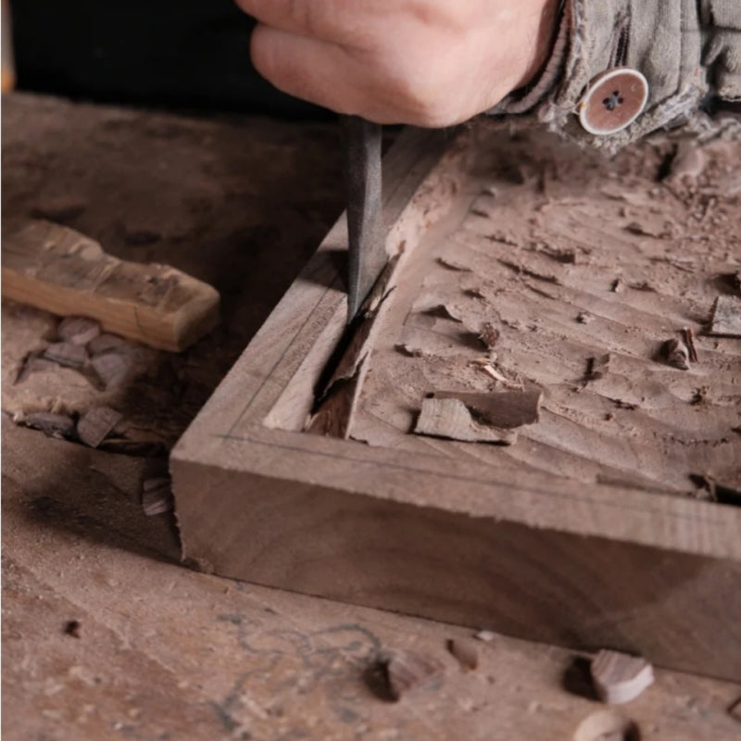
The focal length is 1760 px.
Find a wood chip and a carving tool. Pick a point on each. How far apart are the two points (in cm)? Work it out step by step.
Wood chip: at (499, 406), depth ≈ 44.5 cm
Carving tool: at (362, 210), depth ≈ 46.7 cm
Gap across the image ≈ 6.2 cm
Depth gap = 46.7 - 44.5 = 2.2 cm
Total distance = √(gap across the image² + depth gap²) = √(6.2² + 2.2²) = 6.6 cm
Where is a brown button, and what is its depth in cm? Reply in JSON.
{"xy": [613, 100], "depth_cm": 49.4}
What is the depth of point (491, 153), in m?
0.563
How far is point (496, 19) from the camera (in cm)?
44.9
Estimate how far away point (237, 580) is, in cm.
43.1
